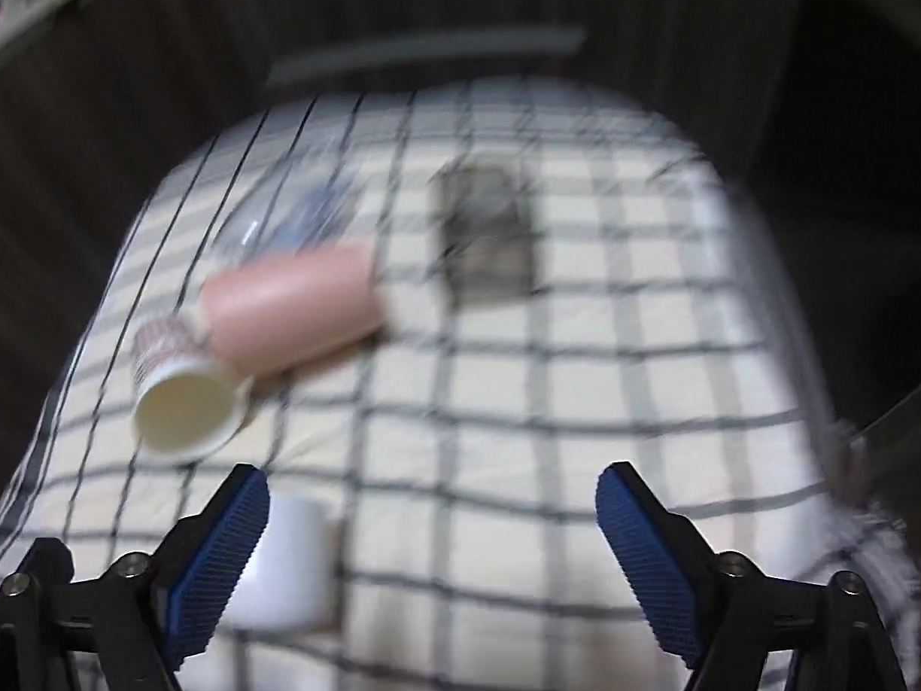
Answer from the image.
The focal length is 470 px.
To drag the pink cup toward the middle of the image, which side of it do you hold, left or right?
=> right
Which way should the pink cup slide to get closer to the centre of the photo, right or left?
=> right
